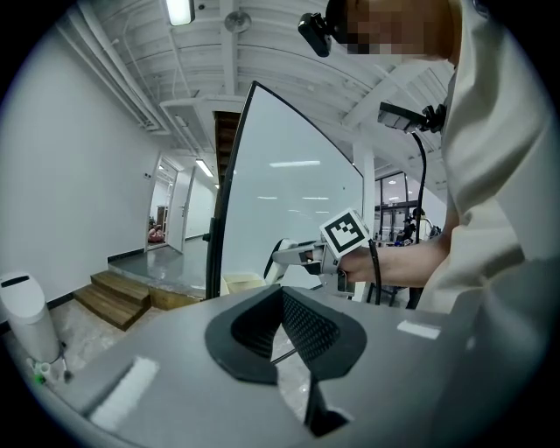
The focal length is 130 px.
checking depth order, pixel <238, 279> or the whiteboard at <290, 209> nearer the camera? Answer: pixel <238, 279>
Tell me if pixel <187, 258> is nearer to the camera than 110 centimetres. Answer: no
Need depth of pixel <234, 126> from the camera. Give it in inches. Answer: Looks like 74.3 inches.
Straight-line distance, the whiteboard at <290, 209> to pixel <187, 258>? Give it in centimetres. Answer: About 265.0 centimetres, straight-line.
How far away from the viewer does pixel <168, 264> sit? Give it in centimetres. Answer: About 181.3 centimetres from the camera.
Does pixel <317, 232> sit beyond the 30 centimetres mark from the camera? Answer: yes
